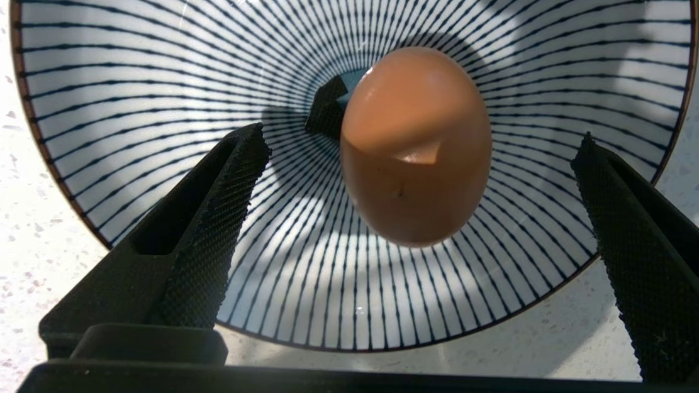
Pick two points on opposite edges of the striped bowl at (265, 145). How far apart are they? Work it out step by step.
True size ≈ 19.4 cm
Endpoints: (39, 145), (674, 145)
Size in pixels = 674 - 39 = 635 px
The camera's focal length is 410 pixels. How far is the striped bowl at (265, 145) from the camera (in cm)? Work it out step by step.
Depth = focal length × true size / size in pixels = 410 × 19.4 / 635 = 12.5 cm
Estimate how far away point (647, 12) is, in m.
0.12
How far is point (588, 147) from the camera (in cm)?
11.5
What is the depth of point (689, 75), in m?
0.12
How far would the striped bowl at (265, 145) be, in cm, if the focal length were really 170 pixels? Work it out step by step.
Depth = focal length × true size / size in pixels = 170 × 19.4 / 635 = 5.2 cm
